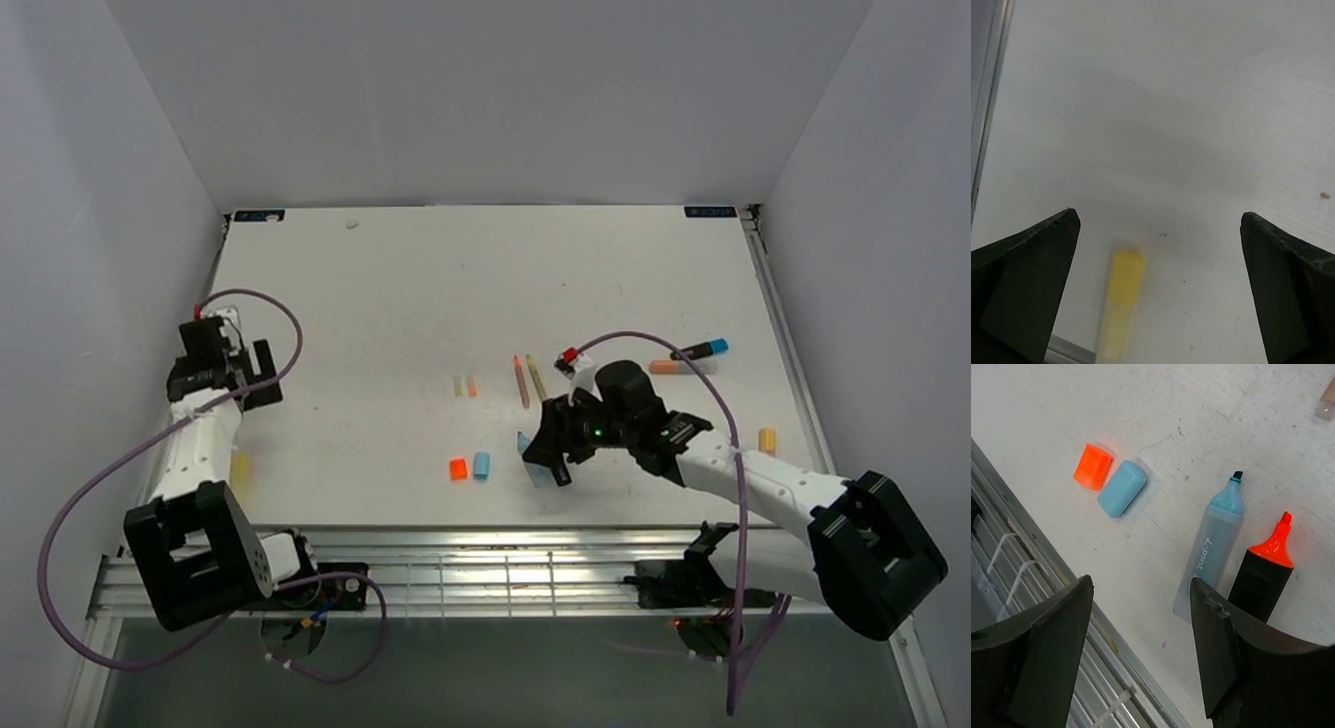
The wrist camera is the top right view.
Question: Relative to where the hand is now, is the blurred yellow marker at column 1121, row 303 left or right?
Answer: left

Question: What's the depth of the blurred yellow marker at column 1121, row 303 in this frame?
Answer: ~0.226 metres

